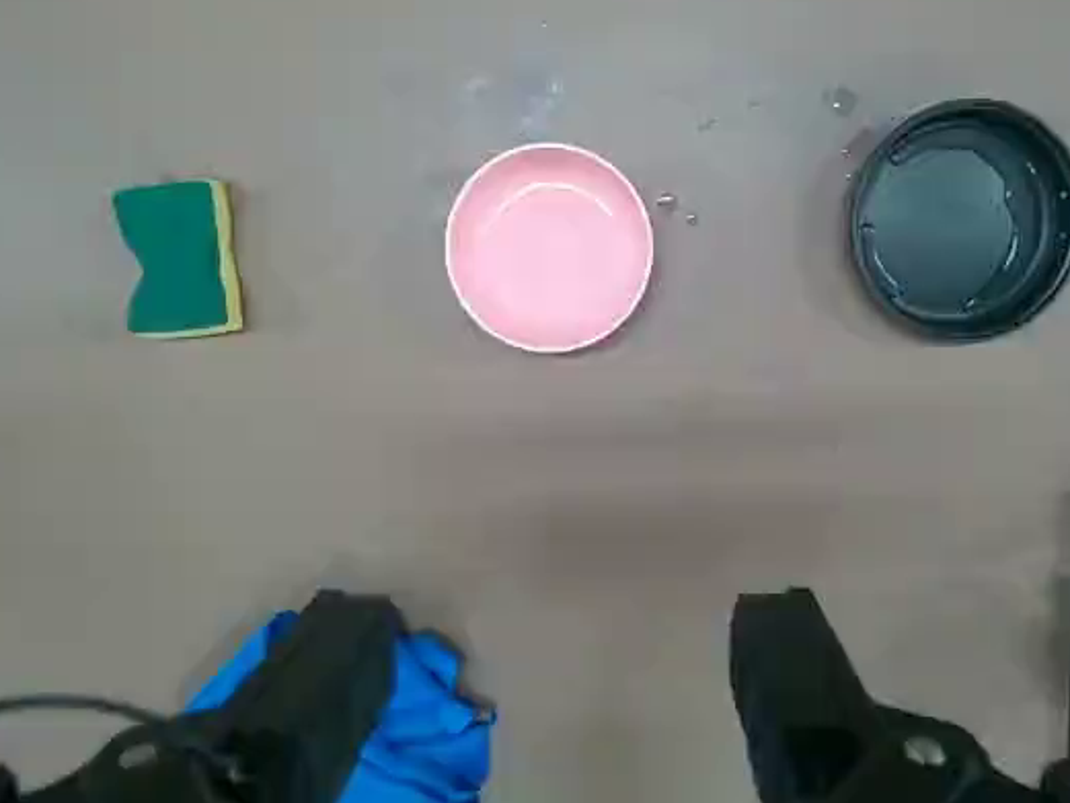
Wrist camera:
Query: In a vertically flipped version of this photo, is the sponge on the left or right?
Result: Left.
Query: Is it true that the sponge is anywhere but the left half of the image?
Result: No.
